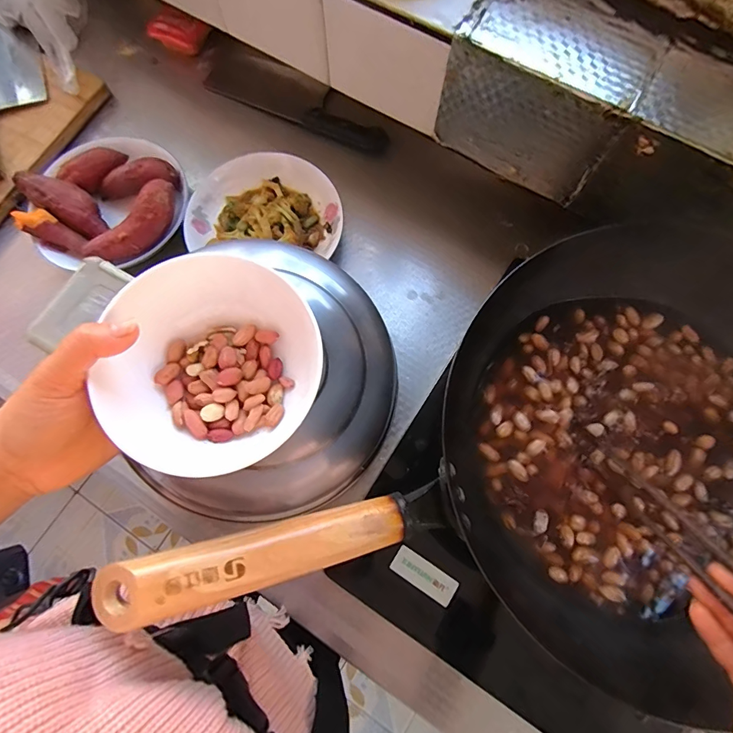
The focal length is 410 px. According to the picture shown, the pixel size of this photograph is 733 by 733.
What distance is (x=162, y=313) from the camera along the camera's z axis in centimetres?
25.8

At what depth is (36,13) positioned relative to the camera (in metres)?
0.549

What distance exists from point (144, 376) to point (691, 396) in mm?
441

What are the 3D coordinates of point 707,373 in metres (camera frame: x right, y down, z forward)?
(0.306, 0.007, 0.369)

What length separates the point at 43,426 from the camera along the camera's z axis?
0.218m

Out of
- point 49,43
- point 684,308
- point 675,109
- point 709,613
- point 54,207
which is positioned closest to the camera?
point 709,613

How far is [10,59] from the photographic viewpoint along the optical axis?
1.948 ft

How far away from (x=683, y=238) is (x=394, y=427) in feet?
1.096

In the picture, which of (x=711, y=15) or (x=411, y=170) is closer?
(x=711, y=15)

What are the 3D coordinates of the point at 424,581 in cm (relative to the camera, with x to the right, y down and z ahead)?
(5.9, 22.1, 42.5)

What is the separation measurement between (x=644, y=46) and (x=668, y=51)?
19mm

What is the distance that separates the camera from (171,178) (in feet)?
1.676

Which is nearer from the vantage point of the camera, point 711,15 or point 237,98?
point 711,15

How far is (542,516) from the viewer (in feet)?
1.094

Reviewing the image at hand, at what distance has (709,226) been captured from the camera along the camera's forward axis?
367 mm

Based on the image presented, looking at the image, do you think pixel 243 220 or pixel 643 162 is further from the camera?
pixel 243 220

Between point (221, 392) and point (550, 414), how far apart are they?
0.262 meters

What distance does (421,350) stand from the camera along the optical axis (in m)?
0.500

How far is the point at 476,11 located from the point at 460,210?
0.826ft

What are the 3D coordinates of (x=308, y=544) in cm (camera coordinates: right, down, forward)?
(-3.4, 10.4, 24.1)

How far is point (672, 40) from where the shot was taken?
1.142 feet

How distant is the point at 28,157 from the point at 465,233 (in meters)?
0.613

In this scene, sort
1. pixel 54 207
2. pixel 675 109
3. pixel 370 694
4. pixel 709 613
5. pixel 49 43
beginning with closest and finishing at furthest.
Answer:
pixel 709 613 < pixel 675 109 < pixel 54 207 < pixel 49 43 < pixel 370 694
